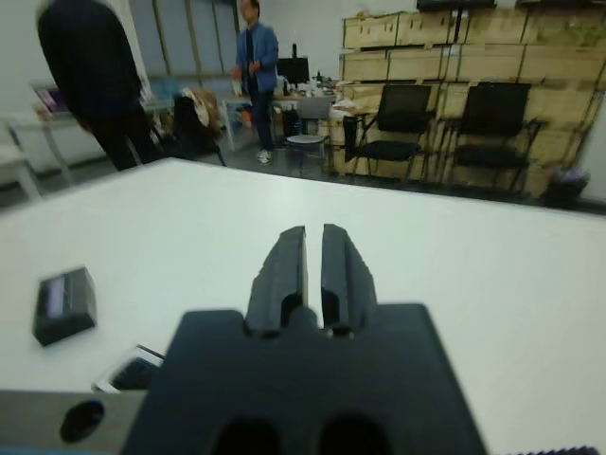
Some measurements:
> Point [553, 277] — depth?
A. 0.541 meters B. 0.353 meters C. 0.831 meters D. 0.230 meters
B
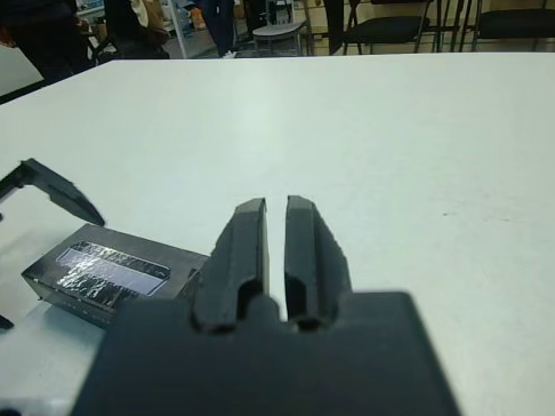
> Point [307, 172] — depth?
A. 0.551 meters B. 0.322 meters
B
